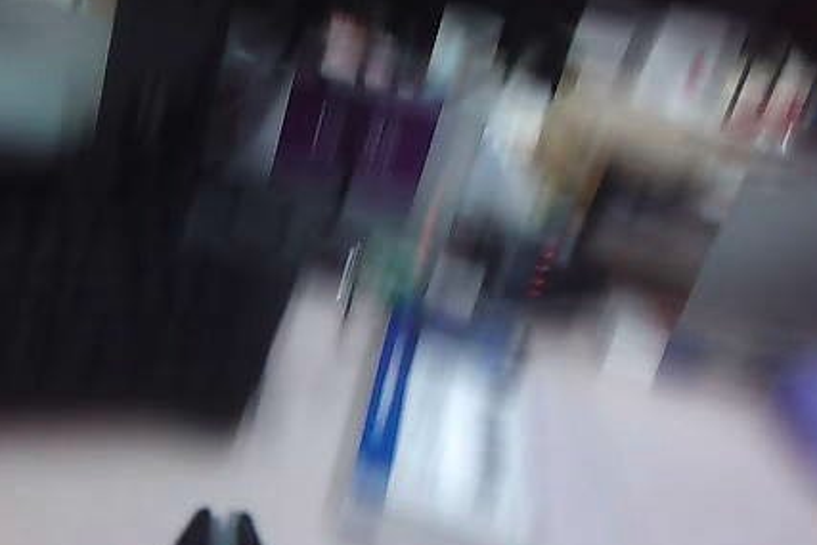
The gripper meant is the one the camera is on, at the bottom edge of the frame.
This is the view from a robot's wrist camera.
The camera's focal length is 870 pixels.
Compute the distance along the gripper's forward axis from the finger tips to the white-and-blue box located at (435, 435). 309 mm along the approach axis.
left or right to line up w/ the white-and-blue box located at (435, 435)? Looks like right.
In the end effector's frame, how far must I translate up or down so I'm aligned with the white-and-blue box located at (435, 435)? It's 299 mm down.
